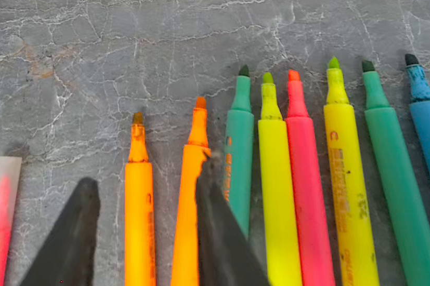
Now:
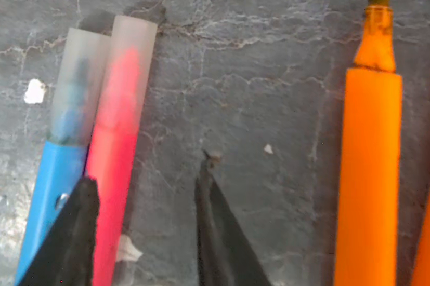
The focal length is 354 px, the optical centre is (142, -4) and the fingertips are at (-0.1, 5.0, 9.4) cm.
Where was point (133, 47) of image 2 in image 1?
[5, 174]
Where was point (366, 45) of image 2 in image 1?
[132, 148]
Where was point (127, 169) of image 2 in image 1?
[4, 258]
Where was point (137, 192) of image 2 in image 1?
[13, 274]
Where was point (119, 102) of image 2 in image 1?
out of view
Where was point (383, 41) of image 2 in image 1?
[137, 144]
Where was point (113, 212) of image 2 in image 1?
out of view
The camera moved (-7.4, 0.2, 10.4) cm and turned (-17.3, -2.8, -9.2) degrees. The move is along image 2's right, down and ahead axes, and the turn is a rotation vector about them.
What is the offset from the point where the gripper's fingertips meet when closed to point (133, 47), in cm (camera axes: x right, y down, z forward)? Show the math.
In image 1: (5, 174)
Lens distortion: small
With the camera's turn undone = (5, 174) rotated by (17.3, 2.8, 9.2) degrees = (20, 33)
Shift in x = 20 - 133 = -113 px
Pixels from centre = 20 - 142 = -122 px
Depth = (focal length * move right - pixels from centre * move ahead) / shift = (354 * (-7.4) - (-122) * 10.4) / (-113) = (-2619.6 - (-1268.8)) / (-113) = -1350.8 / (-113) = 12.0 cm
Right of the camera = (x - centre x) * depth / focal length = (133 - 142) * 12.0 / 354 = -0.3 cm
Down from the camera = (y - centre y) * depth / focal length = (47 - (-4)) * 12.0 / 354 = 1.7 cm
From the fingertips = (right, down, depth) - fingertips = (-0.3, 1.7, 12.0) - (-0.1, 5.0, 9.4) = (-0.2, -3.3, 2.6) cm
Would closing now pinch that exact spot? no
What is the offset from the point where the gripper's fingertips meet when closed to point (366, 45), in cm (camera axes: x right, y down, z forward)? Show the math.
In image 1: (132, 148)
Lens distortion: small
With the camera's turn undone = (132, 148) rotated by (17.3, 2.8, 9.2) degrees = (135, 31)
Shift in x = 135 - 366 = -231 px
Pixels from centre = 135 - 142 = -7 px
Depth = (focal length * move right - pixels from centre * move ahead) / shift = (354 * (-7.4) - (-7) * 10.4) / (-231) = (-2619.6 - (-72.8)) / (-231) = -2546.8 / (-231) = 11.0 cm
Right of the camera = (x - centre x) * depth / focal length = (366 - 142) * 11.0 / 354 = 7.0 cm
Down from the camera = (y - centre y) * depth / focal length = (45 - (-4)) * 11.0 / 354 = 1.5 cm
From the fingertips = (right, down, depth) - fingertips = (7.0, 1.5, 11.0) - (-0.1, 5.0, 9.4) = (7.1, -3.5, 1.6) cm
Would closing now pinch that exact spot? no
